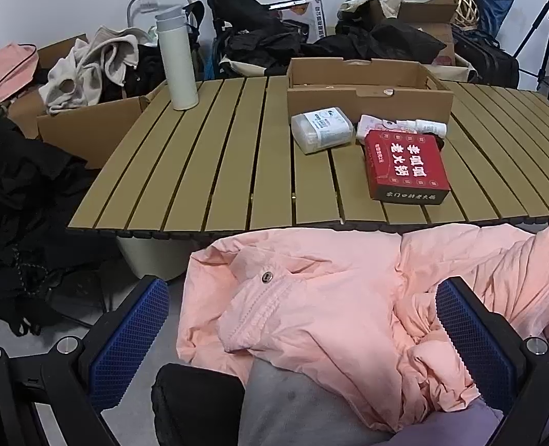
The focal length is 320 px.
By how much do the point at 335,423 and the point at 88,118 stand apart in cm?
86.5

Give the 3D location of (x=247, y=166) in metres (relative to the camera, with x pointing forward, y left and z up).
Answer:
(0.478, 0.042, 0.086)

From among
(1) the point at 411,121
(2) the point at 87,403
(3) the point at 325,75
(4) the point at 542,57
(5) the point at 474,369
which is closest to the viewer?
(2) the point at 87,403

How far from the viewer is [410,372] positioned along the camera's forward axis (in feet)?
0.700

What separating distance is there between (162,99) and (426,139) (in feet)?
1.969

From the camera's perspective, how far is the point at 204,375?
26.3cm

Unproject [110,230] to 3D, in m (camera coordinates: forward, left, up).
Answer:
(0.405, 0.230, -0.015)

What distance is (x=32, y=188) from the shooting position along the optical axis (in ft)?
1.984

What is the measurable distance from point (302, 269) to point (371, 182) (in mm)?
163

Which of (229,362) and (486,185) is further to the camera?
(486,185)

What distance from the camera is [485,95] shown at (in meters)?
0.641

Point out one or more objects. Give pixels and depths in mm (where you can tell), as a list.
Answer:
- tall white flask (176, 63): 565 mm
- red box (406, 164): 396 mm
- open cardboard tray (367, 90)
- small white bottle (427, 127)
- clear plastic box (321, 129)
- slatted table (221, 146): 523 mm

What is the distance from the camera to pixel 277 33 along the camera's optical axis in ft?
2.674

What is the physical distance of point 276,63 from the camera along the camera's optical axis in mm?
815

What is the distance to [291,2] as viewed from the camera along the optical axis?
941 millimetres

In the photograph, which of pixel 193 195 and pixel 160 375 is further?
pixel 193 195

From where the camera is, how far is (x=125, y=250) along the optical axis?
77.2 cm
